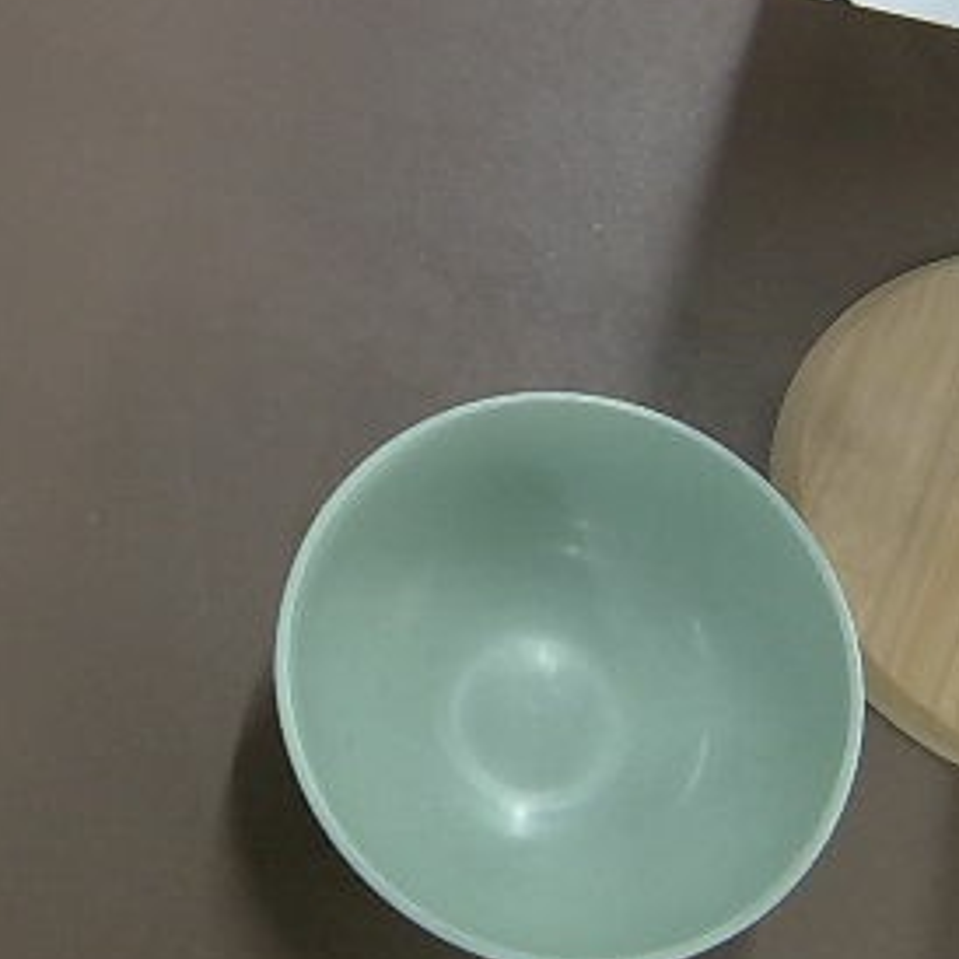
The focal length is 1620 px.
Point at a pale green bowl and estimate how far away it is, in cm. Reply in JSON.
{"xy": [568, 645], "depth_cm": 41.8}
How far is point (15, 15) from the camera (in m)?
0.509
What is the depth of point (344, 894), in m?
0.410
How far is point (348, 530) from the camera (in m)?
0.392
